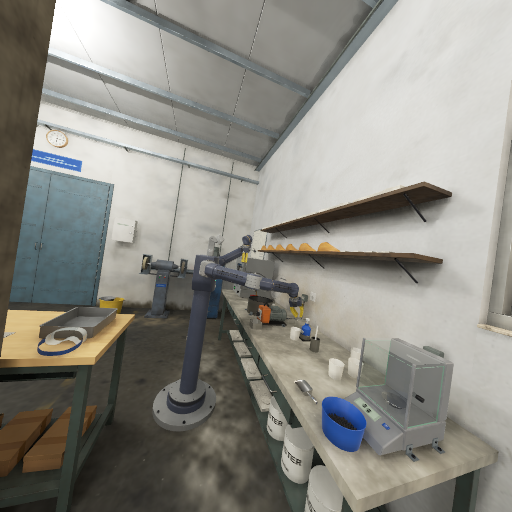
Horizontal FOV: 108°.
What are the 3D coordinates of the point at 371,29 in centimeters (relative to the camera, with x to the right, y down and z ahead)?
(101.6, -199.2, 162.8)

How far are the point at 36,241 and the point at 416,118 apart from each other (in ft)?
18.030

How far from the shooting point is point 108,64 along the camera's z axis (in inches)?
96.26

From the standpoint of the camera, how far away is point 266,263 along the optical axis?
2.694 m

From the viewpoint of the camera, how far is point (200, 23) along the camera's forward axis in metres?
1.856

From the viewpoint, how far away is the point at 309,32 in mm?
1801

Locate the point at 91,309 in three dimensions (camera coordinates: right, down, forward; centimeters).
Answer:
(-118.6, 38.6, 133.5)

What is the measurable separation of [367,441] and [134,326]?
3437 mm

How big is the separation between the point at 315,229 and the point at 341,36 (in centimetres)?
186.1

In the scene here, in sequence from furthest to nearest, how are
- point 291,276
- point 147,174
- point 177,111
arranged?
point 147,174 > point 177,111 > point 291,276

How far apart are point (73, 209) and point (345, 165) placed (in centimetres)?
464.5

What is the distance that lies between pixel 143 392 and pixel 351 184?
2.711m

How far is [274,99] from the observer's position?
8.558ft

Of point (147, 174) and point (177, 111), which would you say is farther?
point (147, 174)

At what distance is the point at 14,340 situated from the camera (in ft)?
3.109

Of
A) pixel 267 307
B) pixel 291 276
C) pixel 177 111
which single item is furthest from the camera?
pixel 177 111

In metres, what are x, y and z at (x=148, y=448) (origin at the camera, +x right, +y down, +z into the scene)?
(-0.746, 1.336, 1.284)

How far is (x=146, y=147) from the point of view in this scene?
3.867m

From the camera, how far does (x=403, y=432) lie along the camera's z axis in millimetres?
643

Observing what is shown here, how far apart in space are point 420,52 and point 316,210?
125.9cm

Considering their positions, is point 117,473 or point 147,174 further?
point 147,174

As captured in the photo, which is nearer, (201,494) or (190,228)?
(201,494)

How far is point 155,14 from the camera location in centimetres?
183.6
